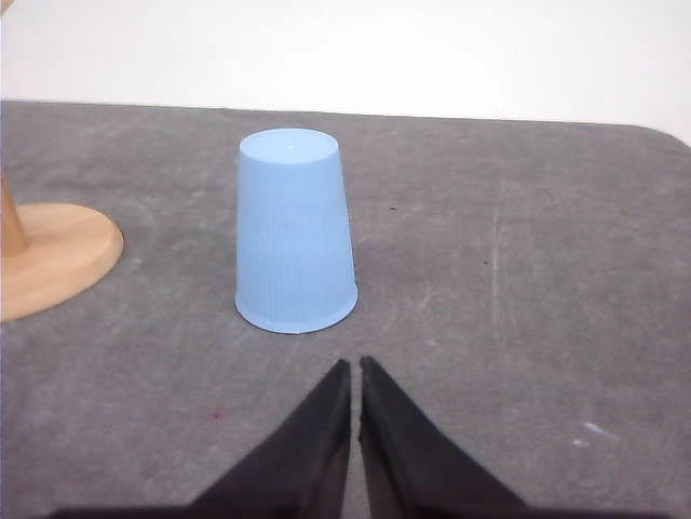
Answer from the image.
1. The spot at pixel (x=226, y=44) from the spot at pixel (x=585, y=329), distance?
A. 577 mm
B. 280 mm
A
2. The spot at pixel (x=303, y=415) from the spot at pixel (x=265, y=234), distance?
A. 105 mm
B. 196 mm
B
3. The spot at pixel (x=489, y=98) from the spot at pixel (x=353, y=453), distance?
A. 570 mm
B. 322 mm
A
